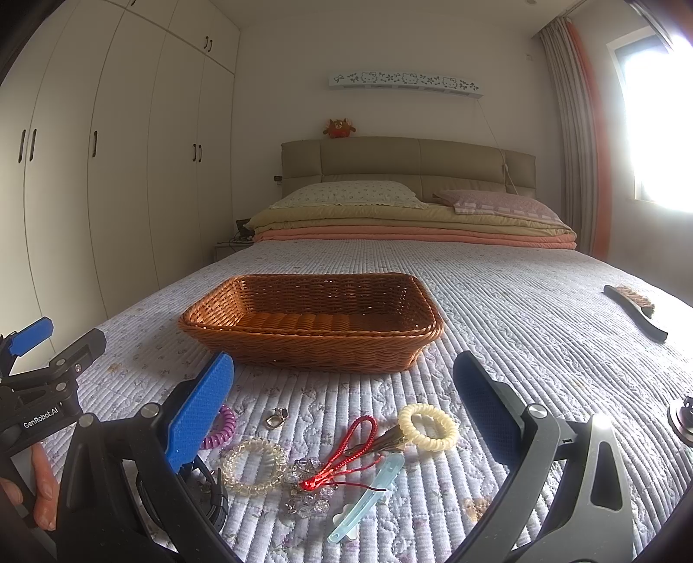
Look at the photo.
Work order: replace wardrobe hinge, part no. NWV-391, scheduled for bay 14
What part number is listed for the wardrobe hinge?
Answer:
The part number listed for the wardrobe hinge is NWV-391.
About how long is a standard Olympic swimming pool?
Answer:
An Olympic swimming pool is 50 metres long.
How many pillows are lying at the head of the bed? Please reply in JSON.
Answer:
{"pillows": 2}
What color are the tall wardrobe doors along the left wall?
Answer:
The wardrobe doors are a creamy off-white.
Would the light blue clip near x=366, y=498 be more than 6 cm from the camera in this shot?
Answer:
Yes.
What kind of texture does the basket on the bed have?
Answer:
It has a woven, wicker-like texture.
